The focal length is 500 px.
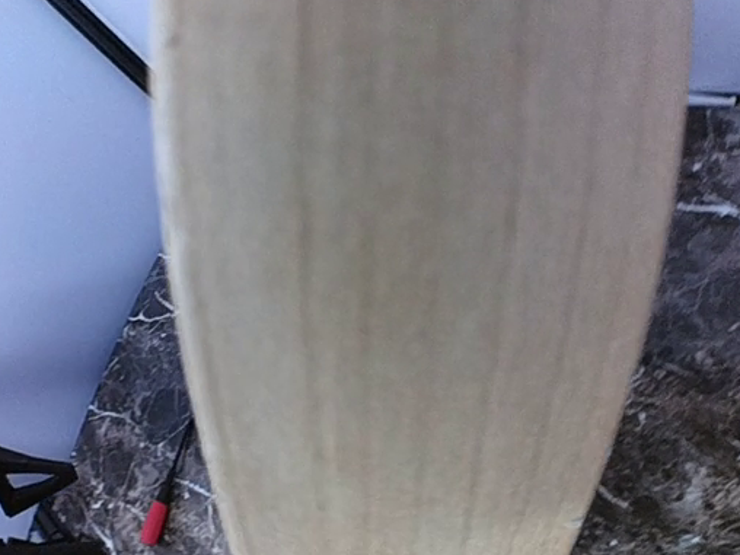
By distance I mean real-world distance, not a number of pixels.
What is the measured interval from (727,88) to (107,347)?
962 millimetres

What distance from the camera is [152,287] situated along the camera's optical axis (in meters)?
0.756

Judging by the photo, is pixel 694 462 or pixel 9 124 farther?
pixel 9 124

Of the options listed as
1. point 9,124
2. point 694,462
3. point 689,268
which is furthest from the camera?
point 9,124

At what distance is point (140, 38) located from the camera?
2.277ft

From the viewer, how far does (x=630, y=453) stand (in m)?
0.319

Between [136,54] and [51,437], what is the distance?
66.4 cm

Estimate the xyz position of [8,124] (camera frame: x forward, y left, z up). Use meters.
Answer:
(0.600, 0.556, 0.227)

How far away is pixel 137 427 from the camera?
2.020ft

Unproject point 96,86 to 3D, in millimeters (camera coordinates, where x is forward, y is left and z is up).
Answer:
(715, 464, 317)

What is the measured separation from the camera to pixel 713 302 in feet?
1.088

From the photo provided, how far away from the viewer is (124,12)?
0.642 m

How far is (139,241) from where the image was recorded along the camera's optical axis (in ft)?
2.678

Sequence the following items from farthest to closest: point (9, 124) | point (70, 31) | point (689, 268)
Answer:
1. point (70, 31)
2. point (9, 124)
3. point (689, 268)

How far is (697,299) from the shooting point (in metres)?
0.340

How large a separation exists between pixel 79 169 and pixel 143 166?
0.410 feet

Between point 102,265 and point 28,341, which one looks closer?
point 28,341

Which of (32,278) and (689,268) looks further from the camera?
(32,278)

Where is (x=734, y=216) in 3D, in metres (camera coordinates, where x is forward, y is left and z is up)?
(0.349, -0.314, 0.050)

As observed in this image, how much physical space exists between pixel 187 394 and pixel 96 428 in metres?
0.218

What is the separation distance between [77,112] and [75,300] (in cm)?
30.8

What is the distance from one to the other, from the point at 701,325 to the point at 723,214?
10.6 centimetres

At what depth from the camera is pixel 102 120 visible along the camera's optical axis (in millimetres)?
732
